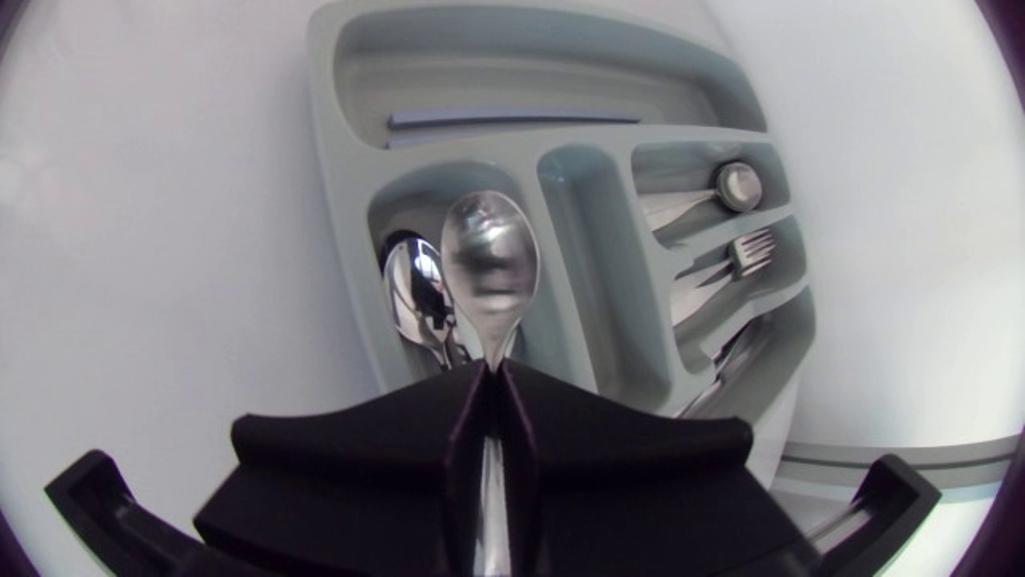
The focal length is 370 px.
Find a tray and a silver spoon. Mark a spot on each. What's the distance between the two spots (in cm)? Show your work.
Tray: pixel (404, 55), depth ≈ 15.6 cm
Silver spoon: pixel (414, 281), depth ≈ 12.7 cm
Offset in the image plane ≈ 11.3 cm
Depth offset = 15.6 - 12.7 = 2.9 cm
Distance = √(offset in the image plane² + depth offset²) = √(11.3² + 2.9²) = 11.7 cm
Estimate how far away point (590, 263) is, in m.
0.174
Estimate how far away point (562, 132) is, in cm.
14.4
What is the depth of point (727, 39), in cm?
40.1
